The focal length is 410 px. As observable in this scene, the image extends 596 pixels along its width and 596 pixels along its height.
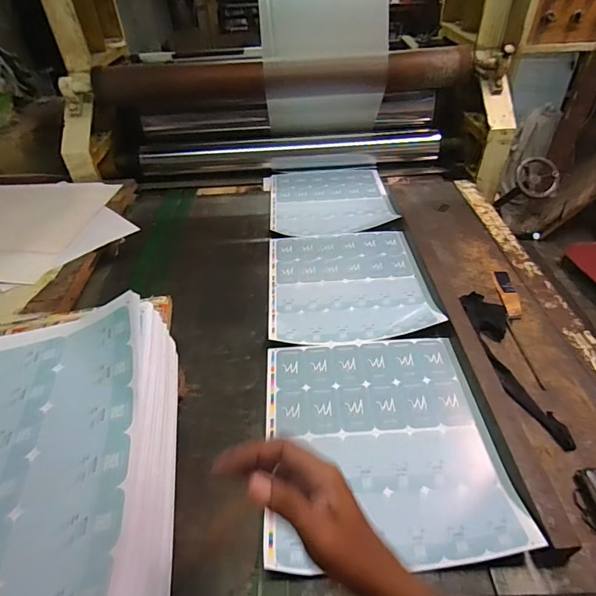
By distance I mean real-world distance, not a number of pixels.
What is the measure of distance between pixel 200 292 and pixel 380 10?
36.70 inches

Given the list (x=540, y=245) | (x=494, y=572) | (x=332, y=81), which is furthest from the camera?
(x=540, y=245)

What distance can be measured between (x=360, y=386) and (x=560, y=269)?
2022 mm

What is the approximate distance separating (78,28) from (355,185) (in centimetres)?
93.5

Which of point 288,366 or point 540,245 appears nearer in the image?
point 288,366

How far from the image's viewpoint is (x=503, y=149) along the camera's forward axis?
4.056 feet

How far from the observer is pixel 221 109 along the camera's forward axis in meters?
1.331

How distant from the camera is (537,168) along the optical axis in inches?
47.77

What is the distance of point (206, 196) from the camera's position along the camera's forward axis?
51.79 inches

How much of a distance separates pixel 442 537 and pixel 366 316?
0.434 metres

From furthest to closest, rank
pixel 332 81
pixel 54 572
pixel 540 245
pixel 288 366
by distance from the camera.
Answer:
pixel 540 245, pixel 332 81, pixel 288 366, pixel 54 572

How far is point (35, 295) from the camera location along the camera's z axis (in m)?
0.844

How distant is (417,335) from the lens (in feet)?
2.749

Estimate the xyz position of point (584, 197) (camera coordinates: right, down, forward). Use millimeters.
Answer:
(1536, -540, 2194)

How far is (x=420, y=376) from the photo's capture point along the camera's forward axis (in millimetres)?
754

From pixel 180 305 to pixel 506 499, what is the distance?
0.704m

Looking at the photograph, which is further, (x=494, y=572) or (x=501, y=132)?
(x=501, y=132)

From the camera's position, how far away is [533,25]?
45.55 inches

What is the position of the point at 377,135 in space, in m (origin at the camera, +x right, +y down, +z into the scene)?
(0.289, -0.591, 1.487)

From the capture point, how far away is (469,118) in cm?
132.5

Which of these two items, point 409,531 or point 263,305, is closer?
point 409,531

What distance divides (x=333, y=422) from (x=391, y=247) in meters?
0.537

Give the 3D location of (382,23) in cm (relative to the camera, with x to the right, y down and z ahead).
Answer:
(23.8, -77.3, 115.2)
